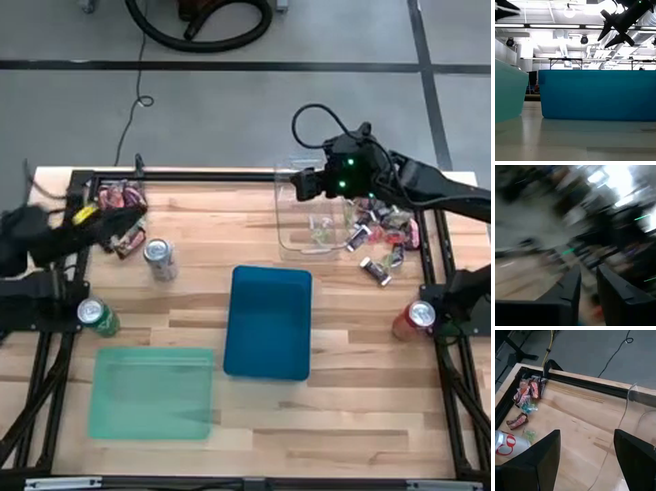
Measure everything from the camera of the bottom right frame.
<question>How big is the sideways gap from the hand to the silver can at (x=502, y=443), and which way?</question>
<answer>Best guess: 19.6 cm left.</answer>
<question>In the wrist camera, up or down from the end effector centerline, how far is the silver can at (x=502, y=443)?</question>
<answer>15.3 cm down relative to the gripper axis.</answer>
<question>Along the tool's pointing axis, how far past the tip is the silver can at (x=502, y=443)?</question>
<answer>Around 21.8 cm forward.</answer>
